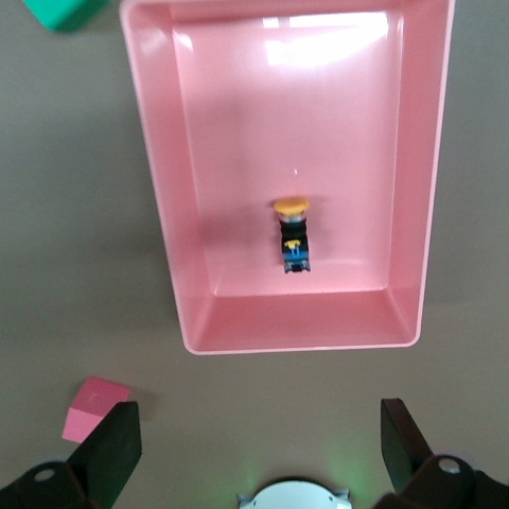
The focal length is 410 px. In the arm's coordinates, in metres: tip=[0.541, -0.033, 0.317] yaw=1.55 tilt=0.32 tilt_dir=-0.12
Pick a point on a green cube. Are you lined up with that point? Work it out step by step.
Green cube: pixel (53, 18)
Where the gripper would land: (284, 190)
Gap right in the picture ~ -0.190 m
Gap up in the picture ~ 0.163 m
Picture right, in the arm's axes = (cos(yaw), sin(yaw)) = (cos(1.55), sin(1.55)) = (0.021, 1.000)
Picture up, in the arm's axes = (-sin(yaw), cos(yaw)) = (-1.000, 0.021)
Move = gap right * picture right + gap up * picture up = -0.190 * (0.021, 1.000) + 0.163 * (-1.000, 0.021) = (-0.167, -0.187) m
New position = tip + move = (0.541, -0.033) + (-0.167, -0.187) = (0.374, -0.220) m
Length of the move = sqrt((-0.167)**2 + (-0.187)**2) = 0.251 m
Lined up (within 0.02 m)? 0.251 >= 0.02, so no
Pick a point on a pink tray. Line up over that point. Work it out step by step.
Pink tray: pixel (271, 100)
Where the gripper would land: (284, 190)
Gap right in the picture ~ -0.011 m
Gap up in the picture ~ 0.094 m
Picture right, in the arm's axes = (cos(yaw), sin(yaw)) = (cos(1.55), sin(1.55)) = (0.021, 1.000)
Picture up, in the arm's axes = (-sin(yaw), cos(yaw)) = (-1.000, 0.021)
Move = gap right * picture right + gap up * picture up = -0.011 * (0.021, 1.000) + 0.094 * (-1.000, 0.021) = (-0.094, -0.009) m
New position = tip + move = (0.541, -0.033) + (-0.094, -0.009) = (0.447, -0.042) m
Length of the move = sqrt((-0.094)**2 + (-0.009)**2) = 0.094 m
Lined up to begin with (within 0.02 m)? 0.094 >= 0.02, so no
